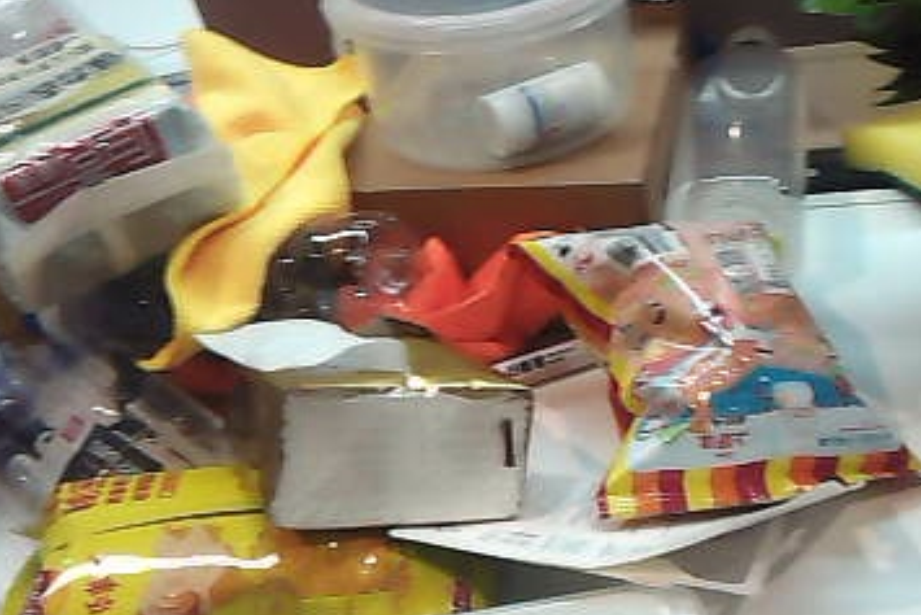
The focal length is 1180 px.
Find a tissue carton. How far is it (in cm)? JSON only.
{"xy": [418, 439], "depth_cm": 45.5}
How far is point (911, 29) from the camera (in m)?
0.471
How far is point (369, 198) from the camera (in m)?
0.605
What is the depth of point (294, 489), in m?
0.441
